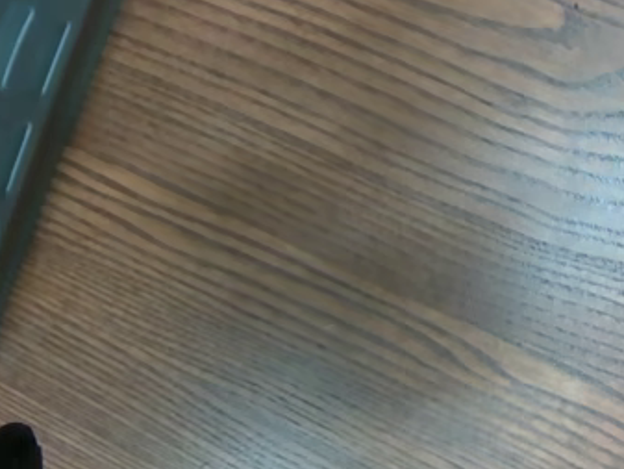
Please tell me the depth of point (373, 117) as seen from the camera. 23.6 cm
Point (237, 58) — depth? 24.4 cm
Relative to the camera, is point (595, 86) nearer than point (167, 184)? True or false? true
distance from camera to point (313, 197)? 24.3 cm
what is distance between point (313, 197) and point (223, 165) 4.0 cm
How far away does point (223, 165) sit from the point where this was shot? 24.9 cm
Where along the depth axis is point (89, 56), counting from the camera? 24.7 cm
